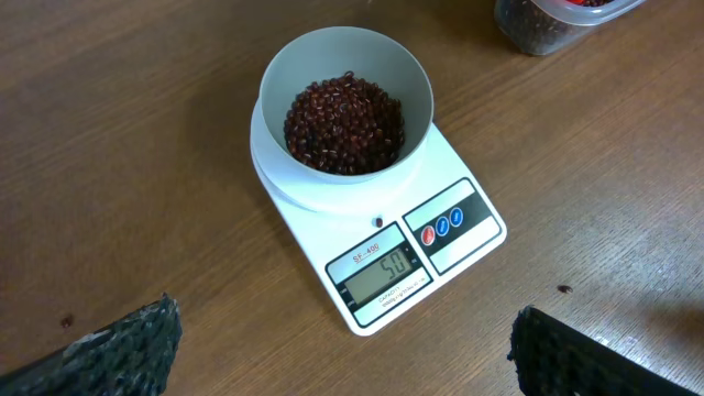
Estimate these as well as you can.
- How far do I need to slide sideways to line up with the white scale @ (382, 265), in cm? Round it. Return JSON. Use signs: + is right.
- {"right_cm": 2}
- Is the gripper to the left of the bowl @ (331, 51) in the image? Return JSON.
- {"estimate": false}
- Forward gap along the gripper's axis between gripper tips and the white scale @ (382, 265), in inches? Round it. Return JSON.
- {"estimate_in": 6}
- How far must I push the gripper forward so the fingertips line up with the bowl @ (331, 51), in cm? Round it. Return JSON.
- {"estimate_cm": 23}
